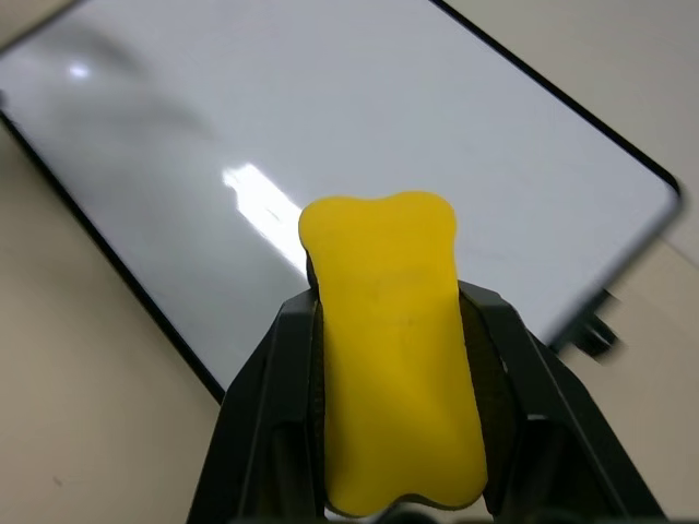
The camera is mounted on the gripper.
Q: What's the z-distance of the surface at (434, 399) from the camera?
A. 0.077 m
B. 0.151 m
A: A
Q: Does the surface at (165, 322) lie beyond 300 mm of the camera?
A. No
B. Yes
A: A
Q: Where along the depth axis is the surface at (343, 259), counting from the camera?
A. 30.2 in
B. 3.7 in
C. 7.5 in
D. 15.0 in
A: B
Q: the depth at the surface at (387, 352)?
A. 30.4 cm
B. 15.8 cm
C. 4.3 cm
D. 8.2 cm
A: D
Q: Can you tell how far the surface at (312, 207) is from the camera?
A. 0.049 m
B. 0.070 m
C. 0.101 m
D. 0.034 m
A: C
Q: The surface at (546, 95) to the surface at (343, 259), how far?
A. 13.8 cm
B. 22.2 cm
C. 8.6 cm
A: A
